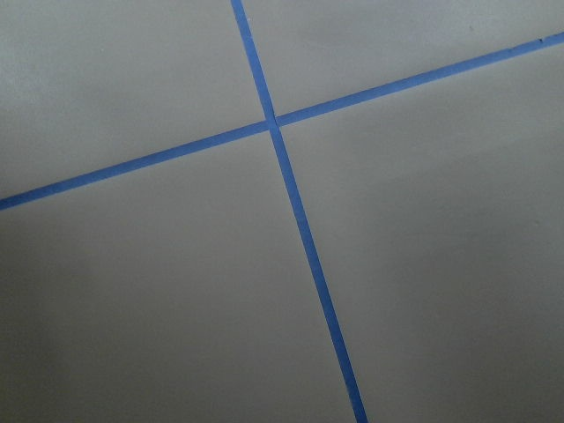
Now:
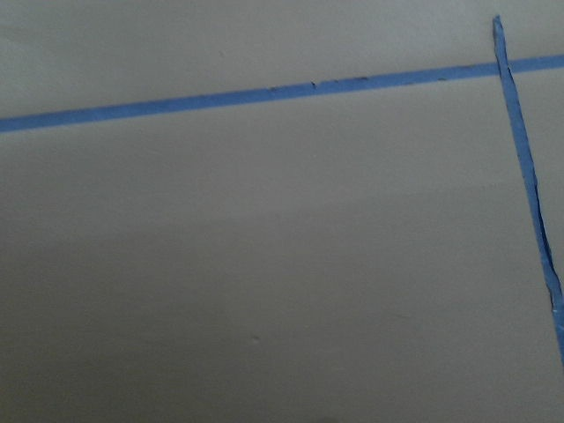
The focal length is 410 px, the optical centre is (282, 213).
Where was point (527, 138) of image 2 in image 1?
out of view
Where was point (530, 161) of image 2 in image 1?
out of view
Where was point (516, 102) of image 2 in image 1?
out of view
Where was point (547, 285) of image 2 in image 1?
out of view
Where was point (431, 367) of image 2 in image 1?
out of view
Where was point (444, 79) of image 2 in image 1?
out of view
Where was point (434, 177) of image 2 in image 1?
out of view
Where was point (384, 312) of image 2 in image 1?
out of view
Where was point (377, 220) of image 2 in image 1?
out of view
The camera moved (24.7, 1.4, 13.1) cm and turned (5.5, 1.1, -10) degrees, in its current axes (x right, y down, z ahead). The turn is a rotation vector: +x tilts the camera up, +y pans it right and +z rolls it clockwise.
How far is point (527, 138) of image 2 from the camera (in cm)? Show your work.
In image 1: out of view, so can't triangulate
Depth ~ 27.7 cm
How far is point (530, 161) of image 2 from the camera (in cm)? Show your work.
In image 1: out of view, so can't triangulate
Depth ~ 27.6 cm
